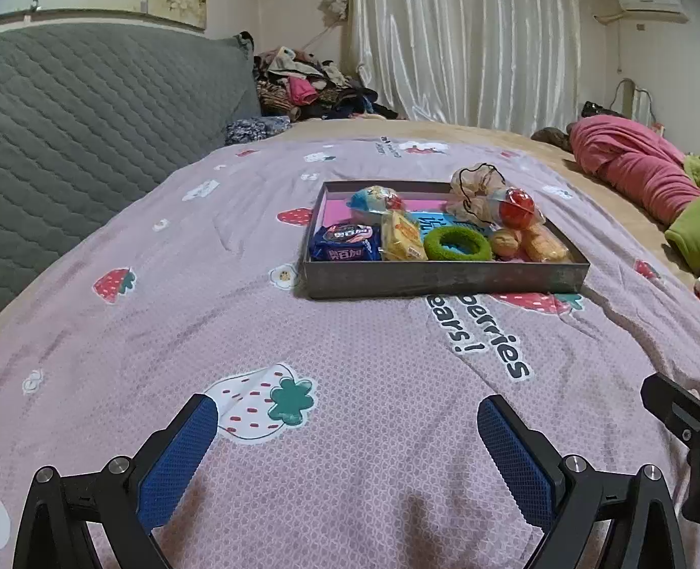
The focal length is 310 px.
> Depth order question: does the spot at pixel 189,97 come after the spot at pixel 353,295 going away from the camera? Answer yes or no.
yes
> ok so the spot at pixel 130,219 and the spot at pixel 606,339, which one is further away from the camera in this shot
the spot at pixel 130,219
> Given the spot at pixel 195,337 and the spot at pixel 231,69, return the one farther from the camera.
the spot at pixel 231,69
